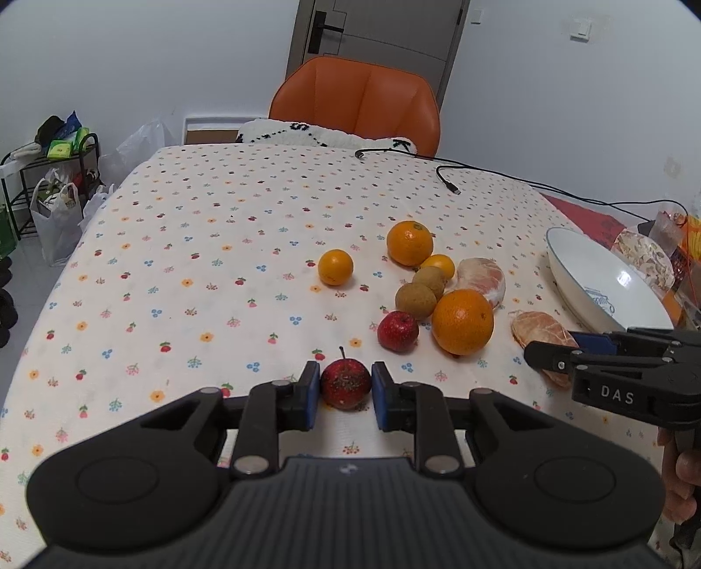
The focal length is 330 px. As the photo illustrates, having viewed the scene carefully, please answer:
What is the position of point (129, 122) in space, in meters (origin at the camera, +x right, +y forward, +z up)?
(-1.121, 1.224, 0.871)

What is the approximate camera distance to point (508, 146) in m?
1.195

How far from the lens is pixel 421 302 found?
0.208 meters

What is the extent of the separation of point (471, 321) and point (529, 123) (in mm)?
1308

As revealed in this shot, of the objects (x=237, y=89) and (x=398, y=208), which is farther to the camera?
(x=237, y=89)

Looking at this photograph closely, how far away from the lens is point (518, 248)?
1.151 feet

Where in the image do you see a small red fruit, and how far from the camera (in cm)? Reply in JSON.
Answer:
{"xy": [345, 384], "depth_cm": 14.4}

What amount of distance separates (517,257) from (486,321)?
0.627ft

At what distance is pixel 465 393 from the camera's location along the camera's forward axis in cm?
18.1

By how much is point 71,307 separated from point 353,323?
0.198 meters

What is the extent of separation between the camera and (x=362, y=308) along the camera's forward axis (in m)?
0.221

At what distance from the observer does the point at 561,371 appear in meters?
0.173

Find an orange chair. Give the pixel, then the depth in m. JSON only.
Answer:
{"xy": [355, 100], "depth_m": 0.835}

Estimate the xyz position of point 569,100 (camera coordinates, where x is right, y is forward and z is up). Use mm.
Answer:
(820, 839, 709)

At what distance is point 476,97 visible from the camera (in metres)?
1.330

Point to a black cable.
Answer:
(451, 186)

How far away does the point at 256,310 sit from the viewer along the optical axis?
0.200 meters

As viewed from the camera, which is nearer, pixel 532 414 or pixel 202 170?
pixel 532 414

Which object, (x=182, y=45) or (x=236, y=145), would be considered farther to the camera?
(x=182, y=45)

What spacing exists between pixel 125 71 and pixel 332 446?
1822 millimetres
